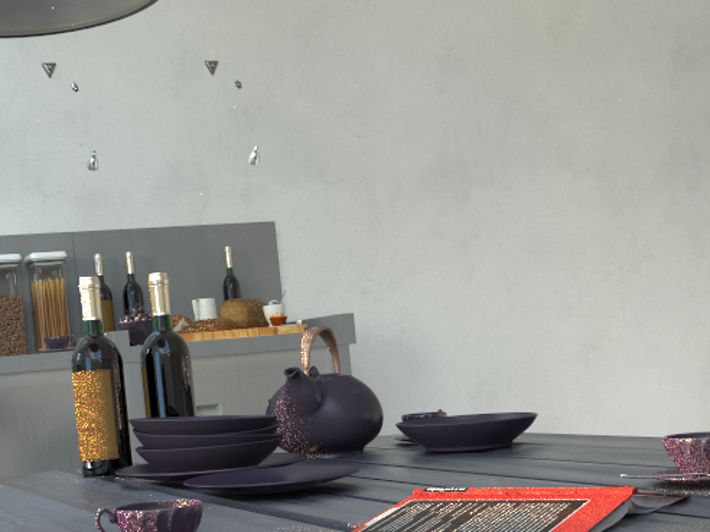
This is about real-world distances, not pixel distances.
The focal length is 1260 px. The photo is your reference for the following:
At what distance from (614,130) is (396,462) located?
11.9 ft

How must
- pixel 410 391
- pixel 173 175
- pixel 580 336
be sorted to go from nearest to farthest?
1. pixel 173 175
2. pixel 410 391
3. pixel 580 336

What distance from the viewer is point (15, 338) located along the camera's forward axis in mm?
4080

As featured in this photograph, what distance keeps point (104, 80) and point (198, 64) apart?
362mm

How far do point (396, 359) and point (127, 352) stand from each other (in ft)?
4.43

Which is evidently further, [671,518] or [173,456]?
[173,456]

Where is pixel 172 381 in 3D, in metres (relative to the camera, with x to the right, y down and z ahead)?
(-0.31, 0.20, 2.17)

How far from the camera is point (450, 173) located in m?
5.05

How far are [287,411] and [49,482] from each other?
1.40ft

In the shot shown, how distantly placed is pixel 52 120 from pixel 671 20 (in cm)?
266

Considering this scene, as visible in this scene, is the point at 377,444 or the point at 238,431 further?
the point at 377,444

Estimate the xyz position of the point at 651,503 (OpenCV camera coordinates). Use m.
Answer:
(0.28, 0.23, 1.24)

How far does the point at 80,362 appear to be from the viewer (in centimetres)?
211

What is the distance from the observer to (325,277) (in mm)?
4760

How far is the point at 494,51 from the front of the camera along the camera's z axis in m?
5.19

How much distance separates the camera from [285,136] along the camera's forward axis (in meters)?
4.75

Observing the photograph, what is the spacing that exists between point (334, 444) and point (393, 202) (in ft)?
9.21

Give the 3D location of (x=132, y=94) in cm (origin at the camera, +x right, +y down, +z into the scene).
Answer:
(-78, -61, 450)

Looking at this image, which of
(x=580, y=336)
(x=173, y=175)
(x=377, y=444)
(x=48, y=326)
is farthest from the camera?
(x=580, y=336)

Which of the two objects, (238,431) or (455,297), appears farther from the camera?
(455,297)

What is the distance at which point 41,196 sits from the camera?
431cm

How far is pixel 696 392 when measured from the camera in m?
5.45

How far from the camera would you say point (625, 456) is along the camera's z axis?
184 cm
